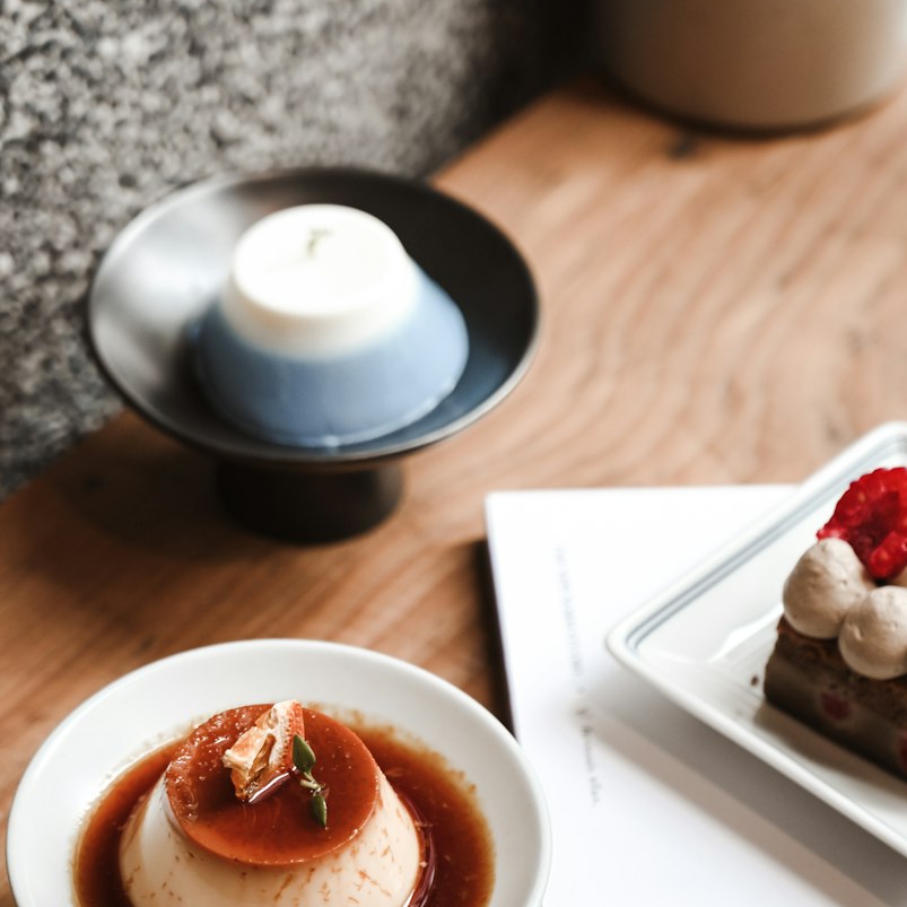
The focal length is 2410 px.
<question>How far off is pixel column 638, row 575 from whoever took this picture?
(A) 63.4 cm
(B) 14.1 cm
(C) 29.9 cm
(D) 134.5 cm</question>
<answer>A</answer>
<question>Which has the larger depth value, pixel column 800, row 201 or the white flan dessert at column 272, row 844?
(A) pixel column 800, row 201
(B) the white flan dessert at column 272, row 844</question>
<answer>A</answer>
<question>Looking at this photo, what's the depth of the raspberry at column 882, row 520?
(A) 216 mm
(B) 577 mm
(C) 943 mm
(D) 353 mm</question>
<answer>B</answer>
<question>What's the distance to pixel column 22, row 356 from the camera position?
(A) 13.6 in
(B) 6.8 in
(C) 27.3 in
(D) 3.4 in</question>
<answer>C</answer>
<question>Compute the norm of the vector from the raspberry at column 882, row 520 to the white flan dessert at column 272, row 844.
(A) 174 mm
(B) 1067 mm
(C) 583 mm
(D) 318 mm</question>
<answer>A</answer>
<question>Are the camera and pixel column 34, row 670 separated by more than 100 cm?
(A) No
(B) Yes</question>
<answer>A</answer>
